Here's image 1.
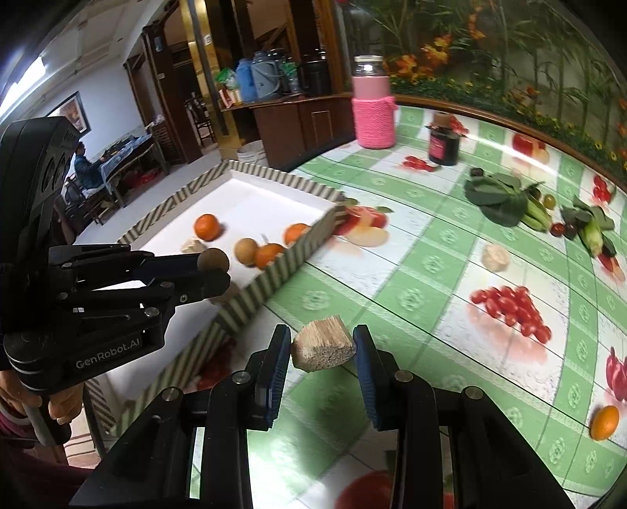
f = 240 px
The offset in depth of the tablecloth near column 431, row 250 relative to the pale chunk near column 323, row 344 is 13cm.
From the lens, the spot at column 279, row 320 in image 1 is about 20cm away.
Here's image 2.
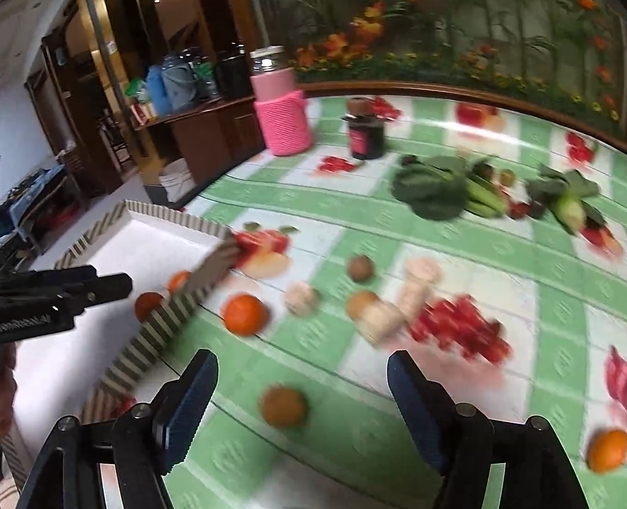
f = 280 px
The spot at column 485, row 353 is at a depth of 16cm.
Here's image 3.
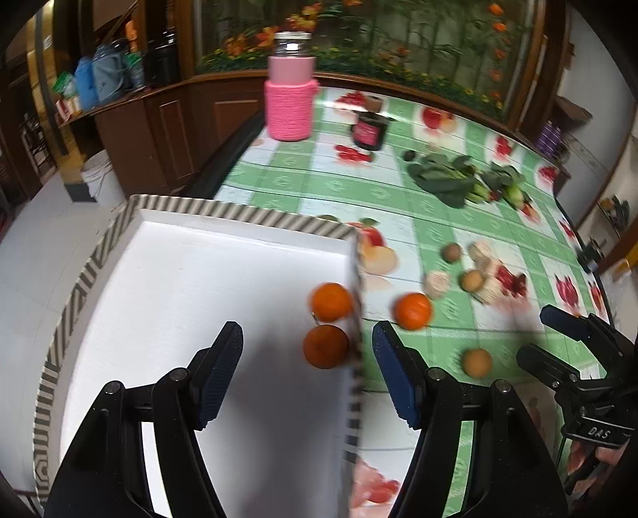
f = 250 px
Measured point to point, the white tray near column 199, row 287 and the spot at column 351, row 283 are 12cm apart.
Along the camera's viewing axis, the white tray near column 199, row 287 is 19cm out.
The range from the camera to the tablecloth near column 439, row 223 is 28cm.
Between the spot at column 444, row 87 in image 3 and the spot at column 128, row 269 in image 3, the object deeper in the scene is the spot at column 444, row 87 in image 3.
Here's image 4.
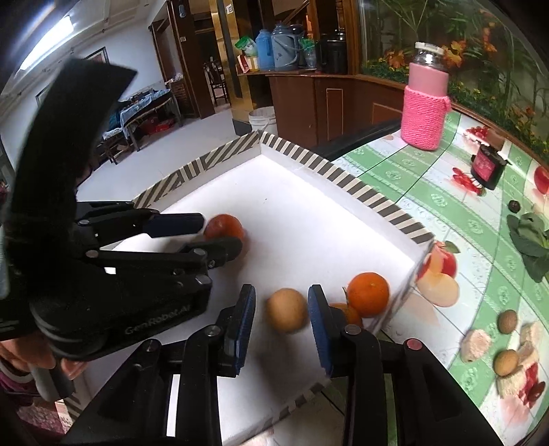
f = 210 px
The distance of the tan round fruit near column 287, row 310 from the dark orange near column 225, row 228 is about 8cm.
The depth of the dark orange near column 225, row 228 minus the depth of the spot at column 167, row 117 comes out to -281cm.
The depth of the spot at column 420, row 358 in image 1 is 16cm.
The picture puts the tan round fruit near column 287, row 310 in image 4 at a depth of 12cm.
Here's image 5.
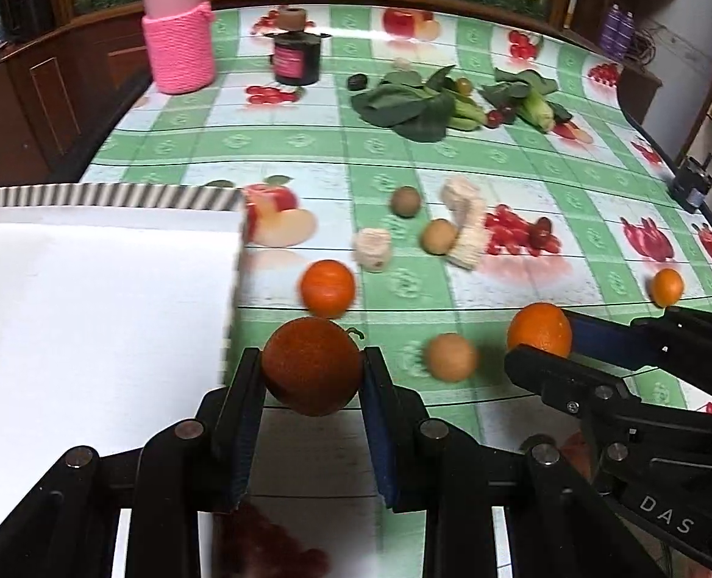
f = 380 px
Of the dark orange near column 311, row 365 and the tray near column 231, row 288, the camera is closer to the dark orange.
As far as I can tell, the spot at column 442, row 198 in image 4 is 20cm from the camera.
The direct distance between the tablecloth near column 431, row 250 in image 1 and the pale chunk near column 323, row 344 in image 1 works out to 17cm.
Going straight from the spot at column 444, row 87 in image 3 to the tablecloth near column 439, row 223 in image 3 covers 118cm.
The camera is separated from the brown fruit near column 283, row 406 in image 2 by 14cm.
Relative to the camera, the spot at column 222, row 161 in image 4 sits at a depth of 23cm.
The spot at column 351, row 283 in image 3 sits 19cm from the camera.
